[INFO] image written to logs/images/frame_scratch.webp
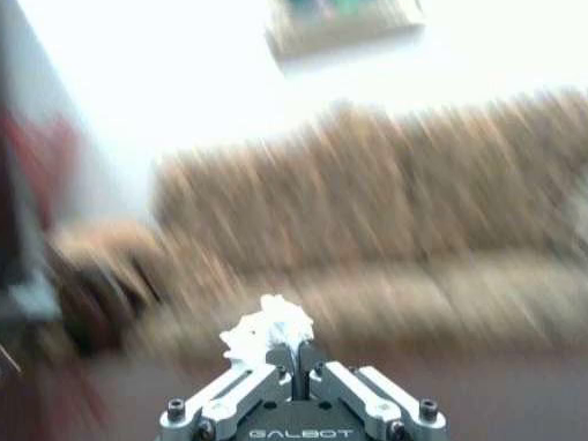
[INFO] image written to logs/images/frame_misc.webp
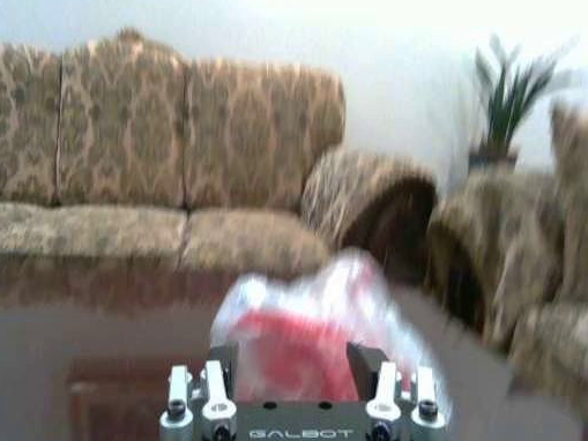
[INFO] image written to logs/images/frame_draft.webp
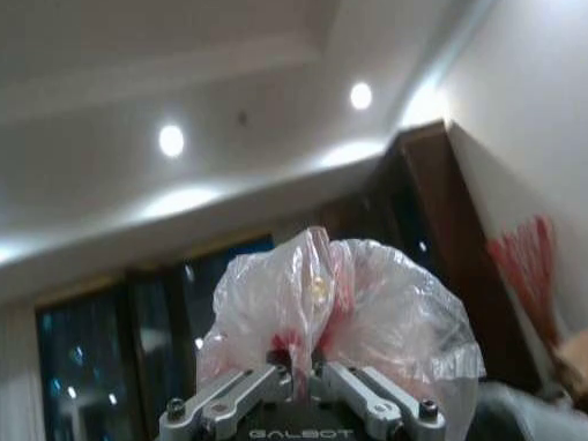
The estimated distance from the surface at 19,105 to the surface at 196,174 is 1.37 meters.
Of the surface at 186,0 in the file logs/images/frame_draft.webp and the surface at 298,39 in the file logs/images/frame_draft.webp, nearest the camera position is the surface at 186,0 in the file logs/images/frame_draft.webp.
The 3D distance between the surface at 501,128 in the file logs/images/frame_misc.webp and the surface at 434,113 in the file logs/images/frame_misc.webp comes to 0.36 meters.
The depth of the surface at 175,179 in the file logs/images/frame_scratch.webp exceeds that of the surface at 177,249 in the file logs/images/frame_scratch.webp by 0.34 meters.
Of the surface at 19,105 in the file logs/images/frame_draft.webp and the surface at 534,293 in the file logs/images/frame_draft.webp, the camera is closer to the surface at 19,105 in the file logs/images/frame_draft.webp.
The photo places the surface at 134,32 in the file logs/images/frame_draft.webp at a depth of 2.09 meters.
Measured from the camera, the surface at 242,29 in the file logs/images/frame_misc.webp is 1.97 meters away.
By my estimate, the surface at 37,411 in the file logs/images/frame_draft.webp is 3.23 meters from the camera.
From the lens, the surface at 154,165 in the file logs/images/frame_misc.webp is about 1.61 meters away.
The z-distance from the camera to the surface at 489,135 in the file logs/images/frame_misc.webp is 2.15 meters.
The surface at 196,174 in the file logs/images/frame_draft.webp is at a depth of 3.19 meters.
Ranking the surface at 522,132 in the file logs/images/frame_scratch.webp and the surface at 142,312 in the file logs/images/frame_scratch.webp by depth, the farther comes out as the surface at 522,132 in the file logs/images/frame_scratch.webp.
